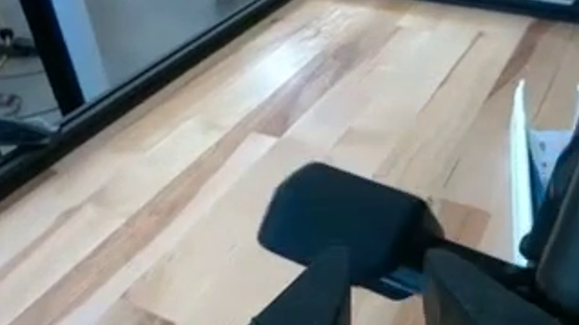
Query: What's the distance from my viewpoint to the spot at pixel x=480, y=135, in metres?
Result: 0.48 metres.
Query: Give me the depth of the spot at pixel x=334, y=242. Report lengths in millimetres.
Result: I'd estimate 154 millimetres.
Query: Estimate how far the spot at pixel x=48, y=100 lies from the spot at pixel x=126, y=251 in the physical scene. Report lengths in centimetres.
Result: Around 203 centimetres.
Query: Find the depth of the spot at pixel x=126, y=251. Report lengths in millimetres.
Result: The camera is 408 millimetres from the spot at pixel x=126, y=251.
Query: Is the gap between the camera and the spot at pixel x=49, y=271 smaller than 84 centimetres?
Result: yes
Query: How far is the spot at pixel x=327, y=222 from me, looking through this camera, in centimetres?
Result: Close to 16 centimetres.
